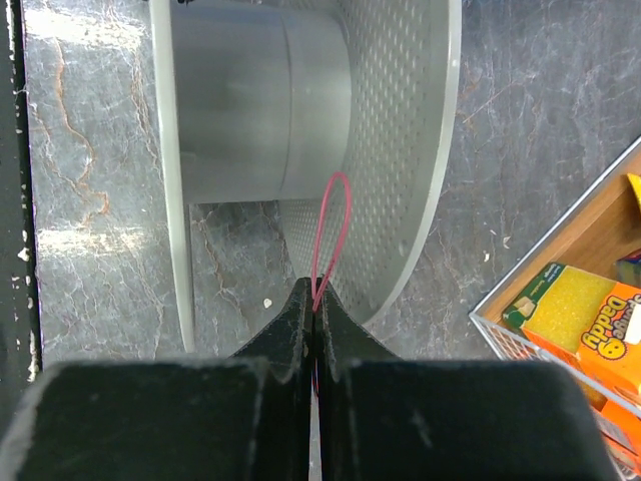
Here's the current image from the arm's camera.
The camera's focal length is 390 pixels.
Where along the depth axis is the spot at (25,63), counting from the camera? 9 inches
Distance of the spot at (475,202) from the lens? 13 inches
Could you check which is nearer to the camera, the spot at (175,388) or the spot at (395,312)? the spot at (175,388)
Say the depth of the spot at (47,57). 9 inches
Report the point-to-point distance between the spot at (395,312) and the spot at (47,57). 12 inches
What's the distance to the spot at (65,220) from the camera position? 10 inches
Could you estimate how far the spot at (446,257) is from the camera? 13 inches
